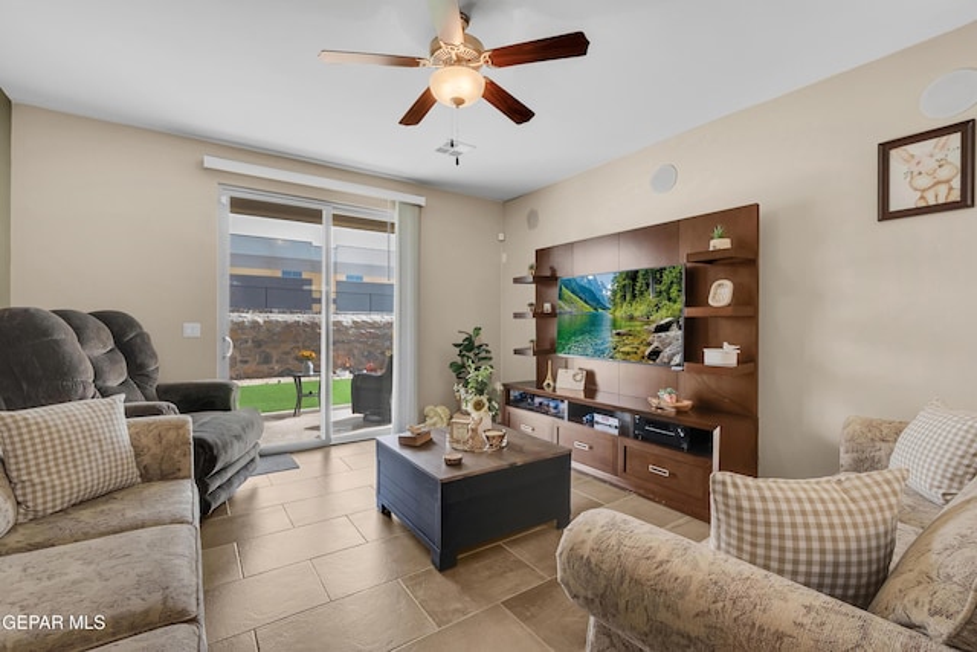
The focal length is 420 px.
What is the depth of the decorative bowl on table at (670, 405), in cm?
282.2
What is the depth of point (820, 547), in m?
0.834
